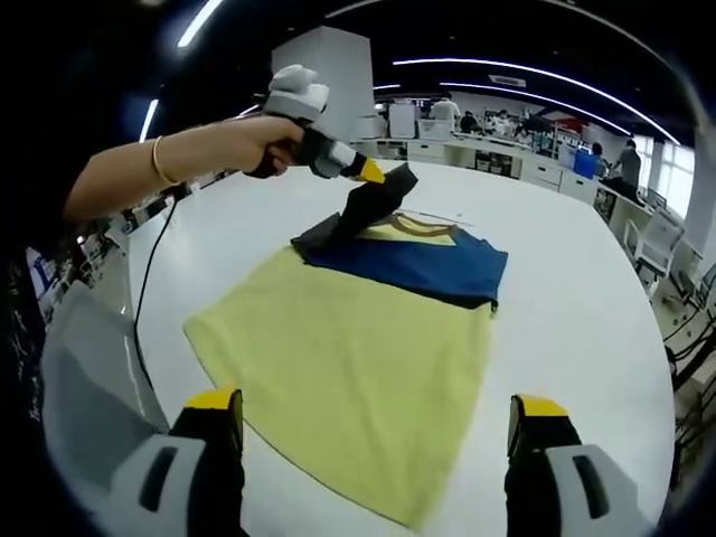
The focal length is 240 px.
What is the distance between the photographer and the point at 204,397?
7.8cm

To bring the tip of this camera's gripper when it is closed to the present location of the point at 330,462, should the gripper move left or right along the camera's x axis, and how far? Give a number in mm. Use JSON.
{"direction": "left", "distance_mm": 43}

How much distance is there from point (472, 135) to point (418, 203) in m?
4.885

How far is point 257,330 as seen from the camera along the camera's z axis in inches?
10.25

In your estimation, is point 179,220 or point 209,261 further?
point 179,220

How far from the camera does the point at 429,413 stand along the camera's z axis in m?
0.175

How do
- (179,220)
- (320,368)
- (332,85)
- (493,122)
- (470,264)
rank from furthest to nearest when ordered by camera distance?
(493,122) > (332,85) > (179,220) > (470,264) > (320,368)

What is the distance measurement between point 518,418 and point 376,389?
14.2 centimetres

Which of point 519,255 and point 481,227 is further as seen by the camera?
point 481,227

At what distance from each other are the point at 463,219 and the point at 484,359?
1.119 feet

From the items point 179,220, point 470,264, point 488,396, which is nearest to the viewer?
point 488,396

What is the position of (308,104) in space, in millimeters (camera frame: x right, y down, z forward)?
(-66, -194, 190)

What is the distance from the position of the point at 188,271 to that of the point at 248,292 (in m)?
0.224

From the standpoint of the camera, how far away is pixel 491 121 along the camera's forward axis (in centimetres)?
404.7

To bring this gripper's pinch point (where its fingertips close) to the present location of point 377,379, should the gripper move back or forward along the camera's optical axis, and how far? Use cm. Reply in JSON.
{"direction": "forward", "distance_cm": 7.8}

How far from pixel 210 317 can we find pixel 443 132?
8.044ft

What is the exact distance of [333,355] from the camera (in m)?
0.230

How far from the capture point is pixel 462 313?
258 mm

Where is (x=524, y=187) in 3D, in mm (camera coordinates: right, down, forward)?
(578, -372, 695)

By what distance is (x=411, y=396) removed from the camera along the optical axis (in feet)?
0.620

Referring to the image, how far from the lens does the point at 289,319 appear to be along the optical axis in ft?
0.895

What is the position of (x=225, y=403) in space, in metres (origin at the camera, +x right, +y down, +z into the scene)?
(-0.063, 0.051, 0.079)

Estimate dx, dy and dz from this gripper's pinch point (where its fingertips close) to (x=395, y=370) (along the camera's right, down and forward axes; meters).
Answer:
(0.012, 0.024, 0.084)

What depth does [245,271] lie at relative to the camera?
0.367 meters

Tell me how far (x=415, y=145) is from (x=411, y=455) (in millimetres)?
2484

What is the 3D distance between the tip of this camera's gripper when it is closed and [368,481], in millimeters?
92

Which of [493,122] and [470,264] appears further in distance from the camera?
[493,122]
